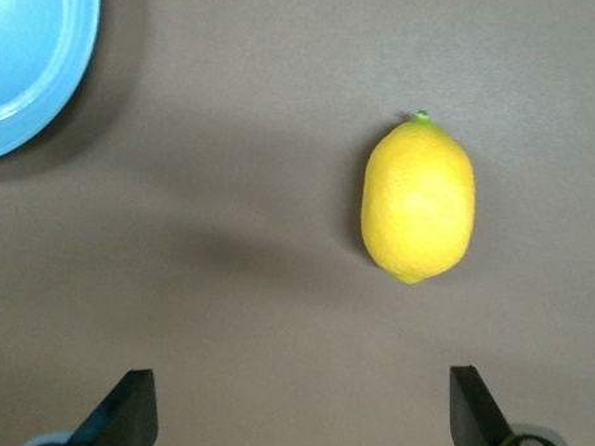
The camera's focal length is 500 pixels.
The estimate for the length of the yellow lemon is 0.091 m.
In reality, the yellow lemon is 0.056 m wide.
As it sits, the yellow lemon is 0.060 m tall.
